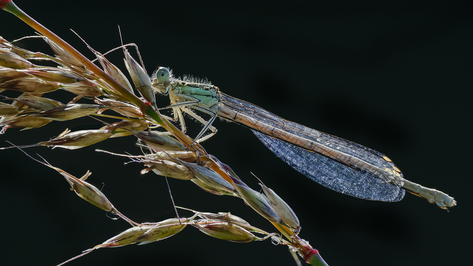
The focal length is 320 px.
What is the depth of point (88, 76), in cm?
1.9
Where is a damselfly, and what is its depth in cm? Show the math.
Position in the image: (299, 143)
Edges: (155, 81), (455, 204)
Apparent size = sqrt((455 - 155)^2 + (204 - 81)^2) = 324 px
Real size: about 3.5 cm
Depth = focal length * real size / apparent size = 320 * 3.5 / 324 = 3.5 cm
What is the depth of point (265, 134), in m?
0.036
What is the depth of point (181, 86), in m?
0.034
